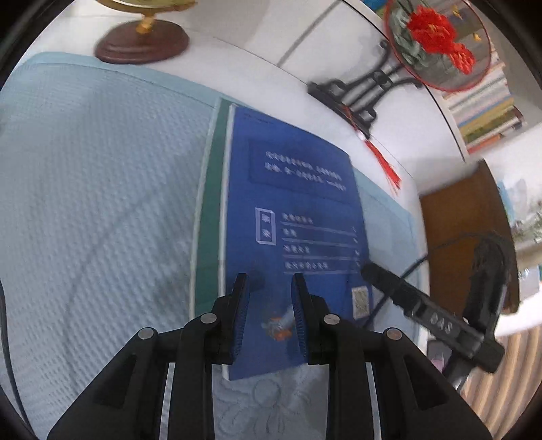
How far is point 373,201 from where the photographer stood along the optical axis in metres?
0.270

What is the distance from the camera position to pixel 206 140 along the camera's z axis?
15.8 cm

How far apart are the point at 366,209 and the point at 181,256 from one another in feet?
0.747

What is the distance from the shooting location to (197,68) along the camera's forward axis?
19.0 cm

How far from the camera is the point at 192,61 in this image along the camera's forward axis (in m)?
0.190

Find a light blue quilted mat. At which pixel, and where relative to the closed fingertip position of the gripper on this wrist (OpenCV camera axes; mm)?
(102, 203), offset (-107, -49, -28)

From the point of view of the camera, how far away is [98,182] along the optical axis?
0.103m

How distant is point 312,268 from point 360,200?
0.391ft

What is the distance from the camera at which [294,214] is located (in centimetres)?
17.0

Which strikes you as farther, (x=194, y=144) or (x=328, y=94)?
(x=328, y=94)

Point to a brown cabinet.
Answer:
(464,220)

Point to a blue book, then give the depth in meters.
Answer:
[298,210], 0.174 meters

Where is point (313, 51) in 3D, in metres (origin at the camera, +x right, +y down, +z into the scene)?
(0.074, -0.287, 0.248)

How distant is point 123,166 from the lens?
0.116 meters

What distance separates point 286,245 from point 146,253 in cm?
10.0

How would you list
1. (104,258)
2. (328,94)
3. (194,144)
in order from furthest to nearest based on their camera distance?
(328,94) > (194,144) > (104,258)

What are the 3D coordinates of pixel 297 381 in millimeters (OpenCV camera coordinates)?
(23, 126, 133)

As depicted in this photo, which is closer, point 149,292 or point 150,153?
point 149,292

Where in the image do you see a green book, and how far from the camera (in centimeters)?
[212,210], 14.3 centimeters

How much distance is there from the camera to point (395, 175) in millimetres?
376
